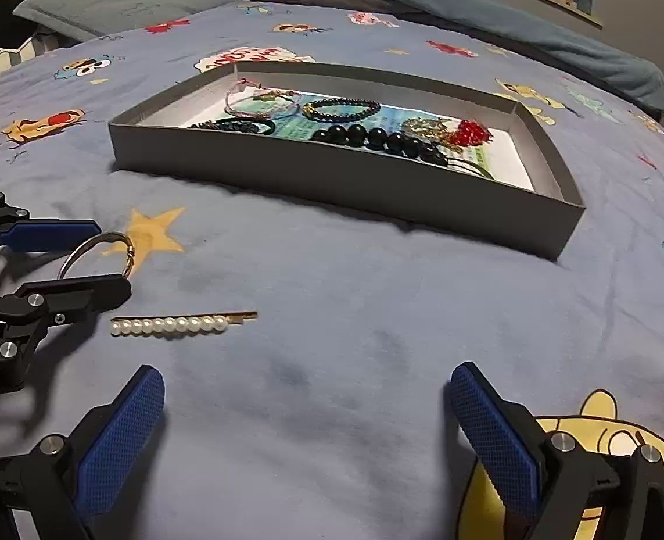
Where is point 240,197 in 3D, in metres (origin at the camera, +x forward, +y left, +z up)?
(0.187, 0.050, 0.039)

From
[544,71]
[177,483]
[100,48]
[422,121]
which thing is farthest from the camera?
[544,71]

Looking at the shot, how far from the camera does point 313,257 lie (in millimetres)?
160

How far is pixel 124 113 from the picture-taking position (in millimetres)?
205

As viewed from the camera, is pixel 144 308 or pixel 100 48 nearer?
pixel 144 308

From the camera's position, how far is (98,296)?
0.133 metres

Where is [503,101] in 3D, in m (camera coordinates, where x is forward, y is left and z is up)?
(0.282, -0.165, 0.157)

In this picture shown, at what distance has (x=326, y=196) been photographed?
18.6 cm

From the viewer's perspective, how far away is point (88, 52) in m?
0.477

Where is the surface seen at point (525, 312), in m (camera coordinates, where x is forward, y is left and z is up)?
(0.141, -0.086, -0.018)

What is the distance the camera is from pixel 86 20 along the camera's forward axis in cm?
54.1

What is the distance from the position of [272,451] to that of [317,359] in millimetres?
37

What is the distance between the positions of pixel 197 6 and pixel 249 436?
1.146 metres

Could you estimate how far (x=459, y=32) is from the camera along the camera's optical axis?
0.914m

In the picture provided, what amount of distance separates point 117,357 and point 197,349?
0.123ft

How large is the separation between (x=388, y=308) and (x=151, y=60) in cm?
52.2

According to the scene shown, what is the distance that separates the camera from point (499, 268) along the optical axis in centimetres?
15.9

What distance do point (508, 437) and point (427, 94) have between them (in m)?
0.310

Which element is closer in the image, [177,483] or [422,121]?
[177,483]

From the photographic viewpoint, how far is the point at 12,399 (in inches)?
4.06

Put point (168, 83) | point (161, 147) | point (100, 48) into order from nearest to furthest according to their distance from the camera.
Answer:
point (161, 147) < point (168, 83) < point (100, 48)

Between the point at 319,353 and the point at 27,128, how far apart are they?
1.221 feet
